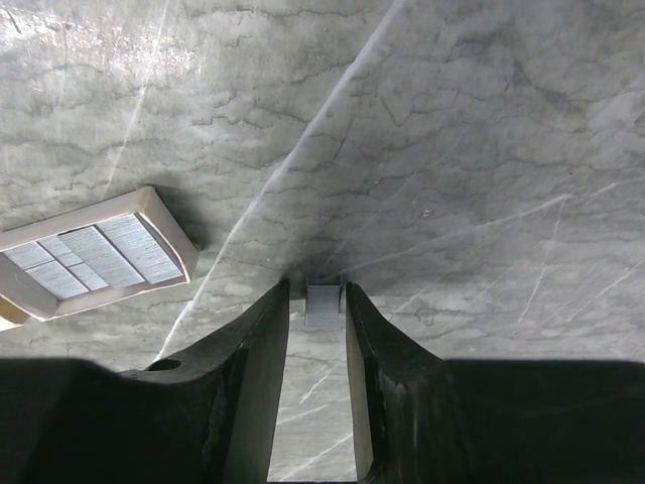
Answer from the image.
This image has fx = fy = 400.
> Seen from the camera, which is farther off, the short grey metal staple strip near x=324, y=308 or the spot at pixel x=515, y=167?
short grey metal staple strip near x=324, y=308
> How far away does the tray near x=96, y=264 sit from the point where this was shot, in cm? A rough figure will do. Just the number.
12
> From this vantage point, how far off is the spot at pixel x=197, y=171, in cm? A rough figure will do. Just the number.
11
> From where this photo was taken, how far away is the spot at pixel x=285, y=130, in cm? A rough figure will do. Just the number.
11
